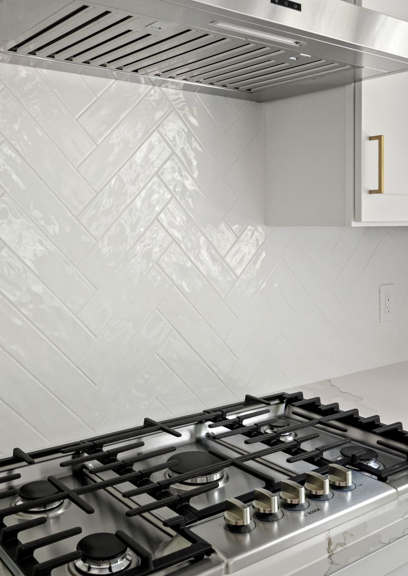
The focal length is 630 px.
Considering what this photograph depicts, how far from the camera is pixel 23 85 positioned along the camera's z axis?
1248 millimetres

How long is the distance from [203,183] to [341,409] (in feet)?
2.24

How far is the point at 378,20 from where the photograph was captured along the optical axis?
1.20 m

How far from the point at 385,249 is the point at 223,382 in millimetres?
783

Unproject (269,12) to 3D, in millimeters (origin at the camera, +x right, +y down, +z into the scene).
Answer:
(104, -441, 1017)

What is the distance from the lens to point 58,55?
1.19 m

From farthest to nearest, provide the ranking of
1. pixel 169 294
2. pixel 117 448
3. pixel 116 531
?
pixel 169 294, pixel 117 448, pixel 116 531

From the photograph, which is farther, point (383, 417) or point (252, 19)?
point (383, 417)

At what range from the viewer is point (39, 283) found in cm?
130

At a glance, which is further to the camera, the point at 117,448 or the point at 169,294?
the point at 169,294

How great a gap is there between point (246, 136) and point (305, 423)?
75 centimetres

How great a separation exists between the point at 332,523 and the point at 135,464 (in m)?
0.47

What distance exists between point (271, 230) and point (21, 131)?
748 millimetres

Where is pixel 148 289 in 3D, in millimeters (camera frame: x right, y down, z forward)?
(-132, 4, 1483)

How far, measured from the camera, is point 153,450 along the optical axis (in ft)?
4.37

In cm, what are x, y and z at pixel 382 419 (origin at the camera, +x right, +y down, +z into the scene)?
(44, 32, 158)

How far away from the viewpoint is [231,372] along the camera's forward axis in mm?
1672

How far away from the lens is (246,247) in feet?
5.52

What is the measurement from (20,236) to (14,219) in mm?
36

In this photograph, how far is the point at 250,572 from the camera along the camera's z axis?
881 mm

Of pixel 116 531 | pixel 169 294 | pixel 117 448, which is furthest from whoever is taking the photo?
pixel 169 294

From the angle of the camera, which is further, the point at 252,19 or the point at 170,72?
the point at 170,72

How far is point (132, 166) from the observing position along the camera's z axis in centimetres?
143
